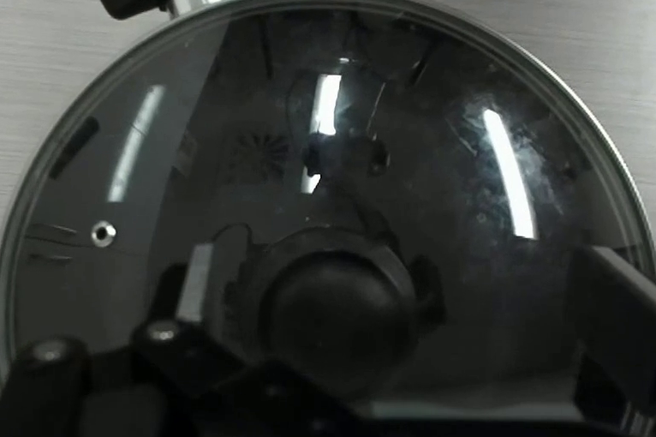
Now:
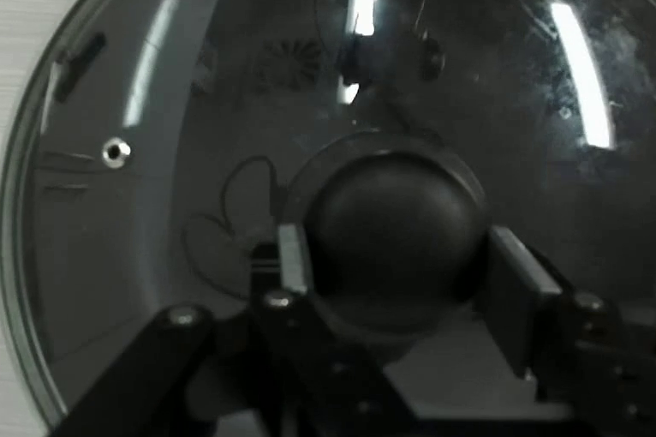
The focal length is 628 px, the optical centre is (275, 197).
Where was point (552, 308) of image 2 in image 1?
on the gripper
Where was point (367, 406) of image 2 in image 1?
on the gripper
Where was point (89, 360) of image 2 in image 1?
hidden
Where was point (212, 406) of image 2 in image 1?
on the gripper
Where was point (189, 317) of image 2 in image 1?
on the gripper
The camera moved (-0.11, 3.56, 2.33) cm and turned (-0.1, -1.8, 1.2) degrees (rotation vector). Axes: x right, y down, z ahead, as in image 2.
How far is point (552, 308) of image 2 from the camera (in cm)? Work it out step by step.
Same point in image 1: it moves with the camera, so can't triangulate
Estimated depth ≈ 12.9 cm
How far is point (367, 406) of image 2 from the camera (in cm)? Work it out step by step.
Same point in image 1: it moves with the camera, so can't triangulate
Estimated depth ≈ 9.0 cm
